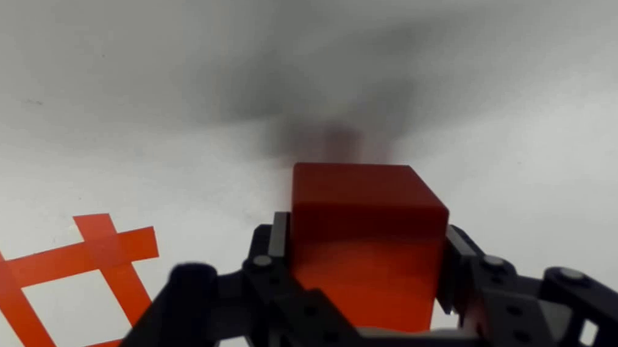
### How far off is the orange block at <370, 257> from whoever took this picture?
14.1 centimeters

